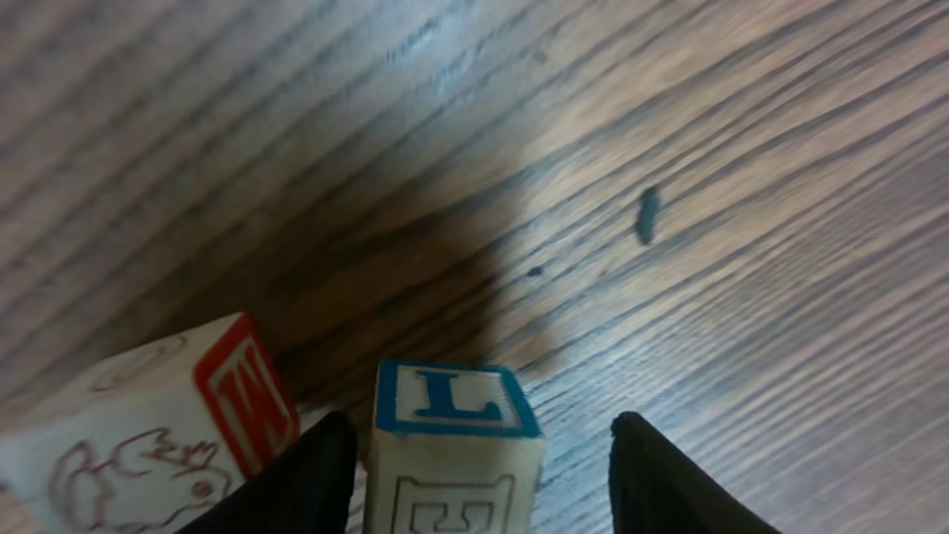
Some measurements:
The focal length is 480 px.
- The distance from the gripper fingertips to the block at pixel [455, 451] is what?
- 1.5 cm
